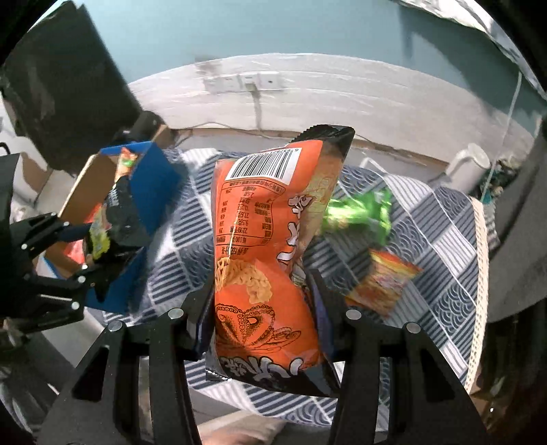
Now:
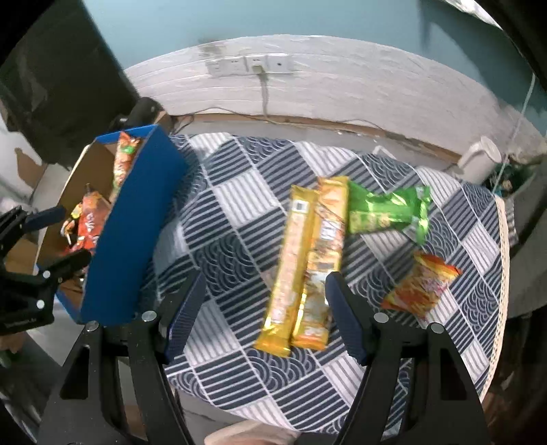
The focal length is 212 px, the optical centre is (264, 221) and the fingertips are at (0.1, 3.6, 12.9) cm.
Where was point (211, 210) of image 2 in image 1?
[195, 215]
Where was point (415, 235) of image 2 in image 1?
[376, 236]
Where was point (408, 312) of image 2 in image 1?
[371, 309]
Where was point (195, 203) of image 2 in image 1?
[183, 209]
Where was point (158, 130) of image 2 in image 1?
[153, 146]
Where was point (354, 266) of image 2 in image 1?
[317, 266]
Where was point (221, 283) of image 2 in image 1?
[201, 276]
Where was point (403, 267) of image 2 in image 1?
[367, 267]
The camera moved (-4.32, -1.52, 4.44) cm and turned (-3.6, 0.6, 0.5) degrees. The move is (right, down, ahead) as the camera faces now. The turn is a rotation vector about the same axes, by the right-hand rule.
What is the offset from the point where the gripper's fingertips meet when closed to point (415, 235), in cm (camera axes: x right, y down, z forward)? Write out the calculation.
Match in image 1: (376, 236)
Lens distortion: too large to triangulate
Estimated depth: about 22.1 cm
Right of the camera: about 19.4 cm
Down from the camera: about 1.7 cm
From the fingertips = (right, down, depth) - fingertips = (19.4, 1.7, 22.1) - (0.1, 3.6, 12.9) = (19.3, -1.9, 9.2) cm
Between the fingers? no
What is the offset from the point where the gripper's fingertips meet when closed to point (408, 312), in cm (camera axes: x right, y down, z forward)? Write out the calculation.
Match in image 1: (371, 309)
Lens distortion: too large to triangulate
Estimated depth: about 21.9 cm
Right of the camera: about 19.5 cm
Down from the camera: about 12.3 cm
From the fingertips = (right, down, depth) - fingertips = (19.5, 12.3, 21.9) - (0.1, 3.6, 12.9) = (19.4, 8.7, 9.0) cm
Between the fingers? no
